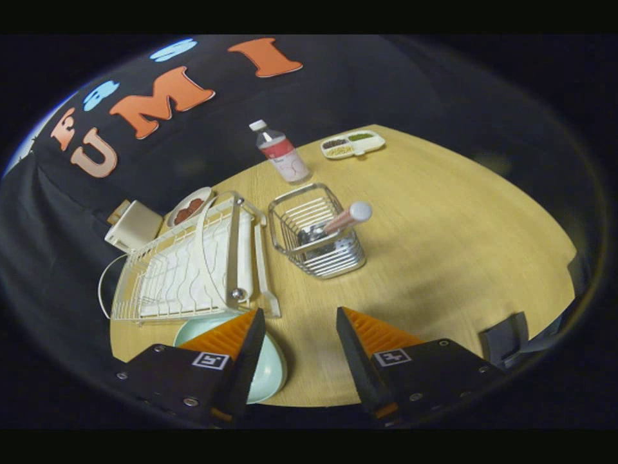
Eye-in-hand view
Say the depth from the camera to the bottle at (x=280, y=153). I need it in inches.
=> 14.9 inches
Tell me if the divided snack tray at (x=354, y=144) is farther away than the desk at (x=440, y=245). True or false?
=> True
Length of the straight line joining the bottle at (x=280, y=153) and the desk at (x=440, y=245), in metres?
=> 0.329 metres
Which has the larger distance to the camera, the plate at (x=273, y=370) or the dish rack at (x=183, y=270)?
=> The dish rack
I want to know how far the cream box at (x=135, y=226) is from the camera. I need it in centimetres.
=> 51.7 centimetres
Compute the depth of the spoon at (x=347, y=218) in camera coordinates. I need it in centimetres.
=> 15.4 centimetres
